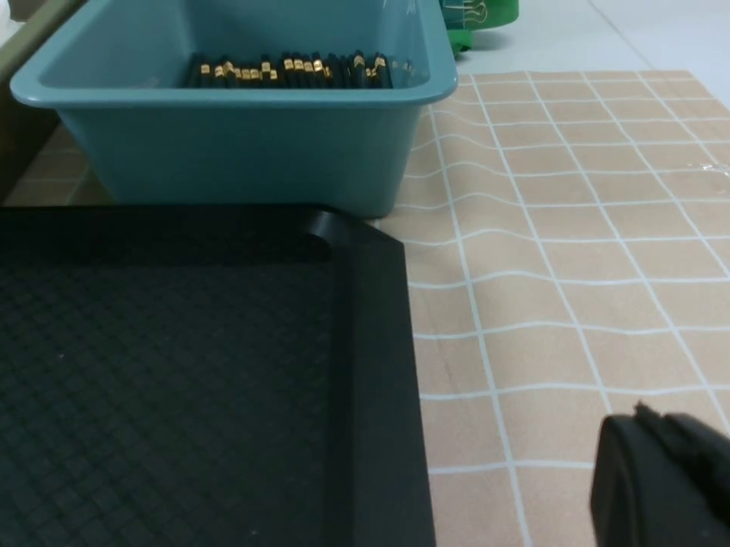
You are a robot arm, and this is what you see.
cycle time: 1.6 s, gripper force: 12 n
Estimate the camera's range to the black tray seen at x=382, y=365. Report lengths in inches.
11.2 inches

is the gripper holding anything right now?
no, it doesn't look like the gripper is holding anything.

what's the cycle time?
the cycle time is 1.6 s.

If I'm looking through this camera, how far away is point x=423, y=366, in inches?
12.7 inches

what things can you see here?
teal bin with dark gold-banded sticks, black tray, checked cloth, green object, dark gripper tip

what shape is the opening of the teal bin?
it's roughly rectangular with rounded corners.

Point x=518, y=195 further away than point x=231, y=162?
yep

